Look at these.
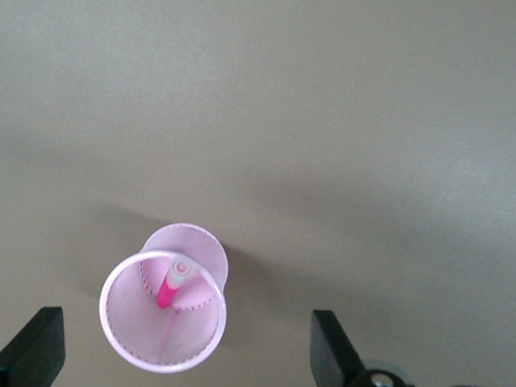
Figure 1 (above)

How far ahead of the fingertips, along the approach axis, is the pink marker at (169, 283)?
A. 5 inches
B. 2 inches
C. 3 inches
A
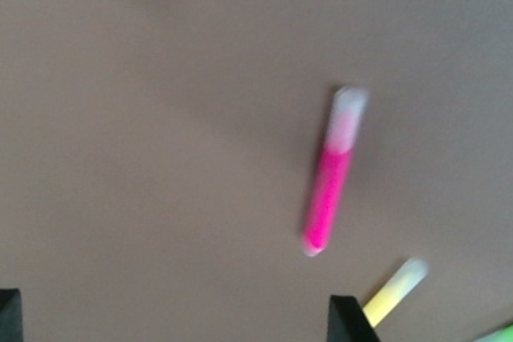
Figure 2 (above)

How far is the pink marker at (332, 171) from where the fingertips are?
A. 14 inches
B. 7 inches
B
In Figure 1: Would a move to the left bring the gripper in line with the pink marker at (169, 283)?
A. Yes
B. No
A
